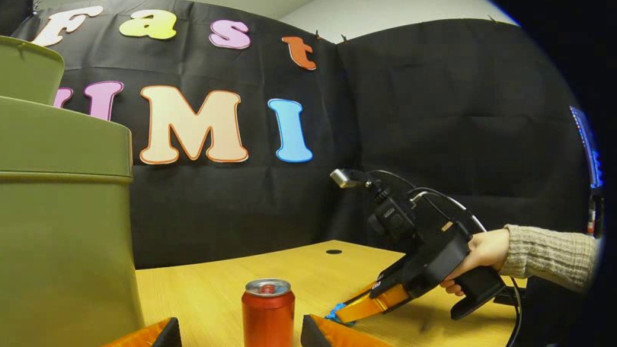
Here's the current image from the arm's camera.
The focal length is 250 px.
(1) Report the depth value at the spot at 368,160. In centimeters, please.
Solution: 101.8 centimeters
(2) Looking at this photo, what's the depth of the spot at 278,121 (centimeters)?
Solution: 86.7 centimeters
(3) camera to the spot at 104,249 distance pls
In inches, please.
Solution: 3.9 inches
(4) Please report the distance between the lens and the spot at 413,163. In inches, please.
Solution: 36.3 inches
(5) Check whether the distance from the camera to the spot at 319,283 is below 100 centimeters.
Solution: Yes
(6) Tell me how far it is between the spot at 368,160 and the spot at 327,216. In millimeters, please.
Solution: 320 millimeters
